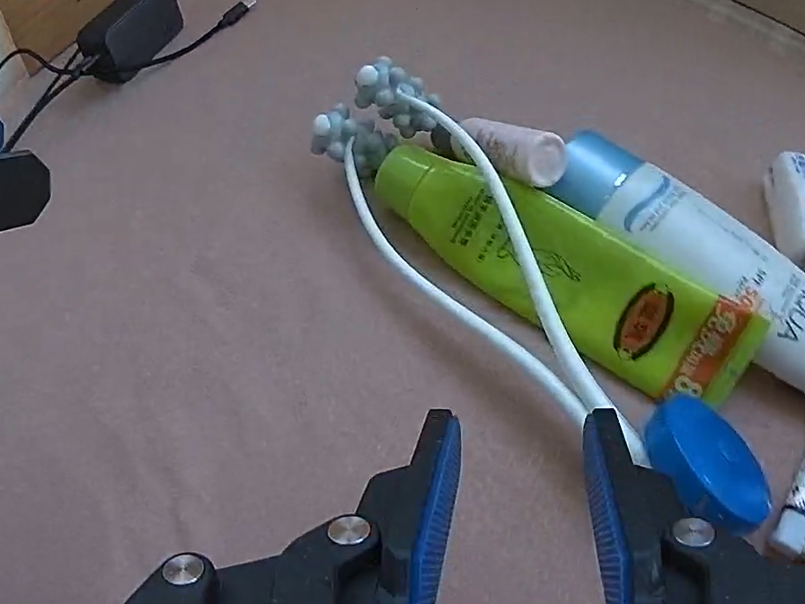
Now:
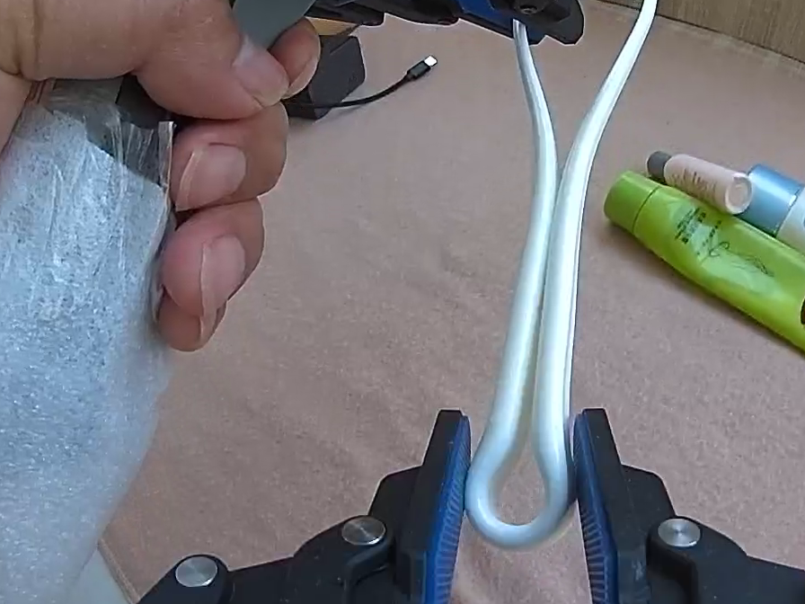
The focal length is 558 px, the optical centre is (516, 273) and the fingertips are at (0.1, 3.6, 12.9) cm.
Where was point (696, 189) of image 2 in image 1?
[492, 153]
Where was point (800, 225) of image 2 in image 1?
[621, 221]
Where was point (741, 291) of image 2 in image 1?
[533, 303]
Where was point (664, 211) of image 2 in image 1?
[442, 195]
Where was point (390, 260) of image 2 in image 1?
[151, 264]
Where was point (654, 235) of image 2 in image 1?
[429, 225]
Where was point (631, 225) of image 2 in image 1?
[404, 210]
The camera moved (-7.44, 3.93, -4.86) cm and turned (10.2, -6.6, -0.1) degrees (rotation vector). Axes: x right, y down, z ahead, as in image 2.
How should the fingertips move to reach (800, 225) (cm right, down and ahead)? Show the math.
Same point in image 1: (621, 221)
Lens distortion: too large to triangulate
Depth ≈ 24.4 cm
Right of the camera ≈ 13.7 cm
Down from the camera ≈ -2.3 cm
Offset = (right, down, depth) - fingertips = (13.7, -2.3, 24.4) - (0.1, 3.6, 12.9) = (13.6, -5.9, 11.5) cm
Between the fingers? no
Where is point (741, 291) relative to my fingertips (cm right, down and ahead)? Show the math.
Same point in image 1: (533, 303)
Lens distortion: too large to triangulate
Depth ≈ 23.6 cm
Right of the camera ≈ 10.1 cm
Down from the camera ≈ 0.8 cm
Offset = (right, down, depth) - fingertips = (10.1, 0.8, 23.6) - (0.1, 3.6, 12.9) = (10.0, -2.8, 10.7) cm
Between the fingers? no
